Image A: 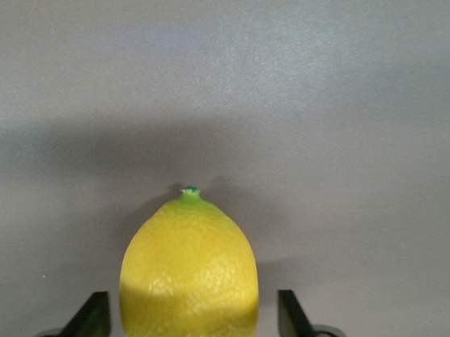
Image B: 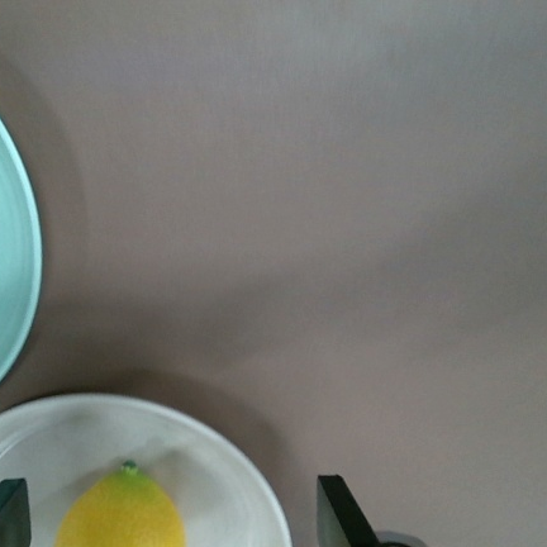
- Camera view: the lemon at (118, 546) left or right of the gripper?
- left
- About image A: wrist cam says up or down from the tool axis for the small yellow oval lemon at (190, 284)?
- up
